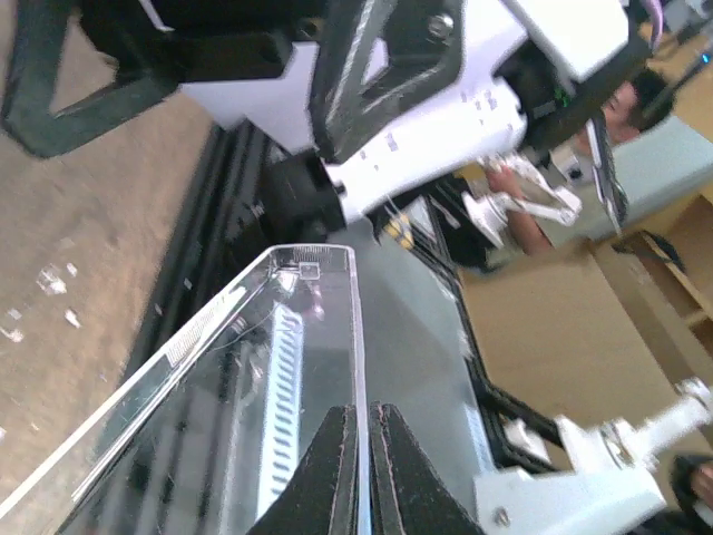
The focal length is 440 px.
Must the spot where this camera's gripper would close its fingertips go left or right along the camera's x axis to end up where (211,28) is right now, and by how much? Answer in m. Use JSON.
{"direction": "left", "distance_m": 0.060}

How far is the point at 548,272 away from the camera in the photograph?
3569mm

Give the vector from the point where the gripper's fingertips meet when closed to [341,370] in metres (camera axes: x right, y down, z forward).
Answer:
(-0.024, 0.083, 0.422)

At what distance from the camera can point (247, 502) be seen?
33.9 centimetres

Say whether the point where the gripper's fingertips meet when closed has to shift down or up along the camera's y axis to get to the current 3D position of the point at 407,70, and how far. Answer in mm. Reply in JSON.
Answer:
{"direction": "up", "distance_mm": 97}

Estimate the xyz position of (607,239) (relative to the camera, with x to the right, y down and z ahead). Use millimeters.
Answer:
(2054, -268, 3607)

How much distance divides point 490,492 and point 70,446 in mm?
482

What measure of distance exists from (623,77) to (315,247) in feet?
1.02

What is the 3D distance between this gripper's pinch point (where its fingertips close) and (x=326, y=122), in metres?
0.07

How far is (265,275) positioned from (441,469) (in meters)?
0.34

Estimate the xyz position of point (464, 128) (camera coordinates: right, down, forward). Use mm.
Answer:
(94, -130, 398)

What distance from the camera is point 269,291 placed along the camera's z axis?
1.604ft

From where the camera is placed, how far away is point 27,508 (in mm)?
244

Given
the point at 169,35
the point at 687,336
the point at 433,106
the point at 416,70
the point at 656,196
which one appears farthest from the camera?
the point at 656,196

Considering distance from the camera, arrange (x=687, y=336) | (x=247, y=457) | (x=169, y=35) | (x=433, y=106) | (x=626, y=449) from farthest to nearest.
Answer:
(x=687, y=336), (x=626, y=449), (x=433, y=106), (x=247, y=457), (x=169, y=35)

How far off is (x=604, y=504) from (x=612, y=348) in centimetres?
299.8

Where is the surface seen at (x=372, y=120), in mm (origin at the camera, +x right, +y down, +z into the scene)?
(3, -40, 117)

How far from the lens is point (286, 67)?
0.17 meters

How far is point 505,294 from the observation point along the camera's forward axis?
3663 mm

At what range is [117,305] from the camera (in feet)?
1.16

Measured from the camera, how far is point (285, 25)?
16.5 cm

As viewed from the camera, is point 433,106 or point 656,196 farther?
point 656,196

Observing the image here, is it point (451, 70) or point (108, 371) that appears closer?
point (451, 70)

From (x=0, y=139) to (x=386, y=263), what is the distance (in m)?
0.55

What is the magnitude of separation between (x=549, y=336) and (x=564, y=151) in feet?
9.12

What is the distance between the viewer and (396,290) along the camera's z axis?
74.9 cm

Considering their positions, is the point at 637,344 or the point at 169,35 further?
the point at 637,344
